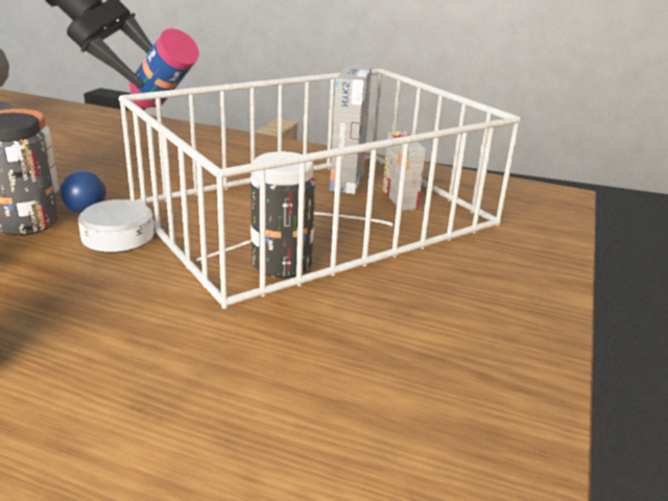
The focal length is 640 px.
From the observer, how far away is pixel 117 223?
2.453ft

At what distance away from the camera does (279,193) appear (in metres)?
0.671

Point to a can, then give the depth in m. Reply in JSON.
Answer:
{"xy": [116, 225], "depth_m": 0.743}

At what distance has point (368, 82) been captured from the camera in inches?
36.99

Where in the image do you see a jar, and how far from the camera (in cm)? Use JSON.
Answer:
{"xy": [283, 217], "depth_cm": 68.4}

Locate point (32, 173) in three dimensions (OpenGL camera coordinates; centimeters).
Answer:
(-35.6, 9.1, -75.4)

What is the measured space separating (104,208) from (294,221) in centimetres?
25.7

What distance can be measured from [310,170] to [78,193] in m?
0.325

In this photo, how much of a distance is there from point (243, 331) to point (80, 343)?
15.3 cm

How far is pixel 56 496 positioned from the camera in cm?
44.9

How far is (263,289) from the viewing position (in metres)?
0.686

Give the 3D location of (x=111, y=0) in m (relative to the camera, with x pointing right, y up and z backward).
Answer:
(-0.371, 0.416, -1.064)

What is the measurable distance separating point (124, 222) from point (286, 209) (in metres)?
0.208

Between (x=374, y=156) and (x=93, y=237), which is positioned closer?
(x=374, y=156)

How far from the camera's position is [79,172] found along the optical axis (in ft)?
2.697

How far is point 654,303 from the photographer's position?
221.7 cm

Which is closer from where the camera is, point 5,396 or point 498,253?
point 5,396

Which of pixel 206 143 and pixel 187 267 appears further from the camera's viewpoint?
pixel 206 143

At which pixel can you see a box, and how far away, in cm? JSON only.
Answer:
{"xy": [351, 124], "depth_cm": 90.2}

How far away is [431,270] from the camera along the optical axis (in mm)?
759
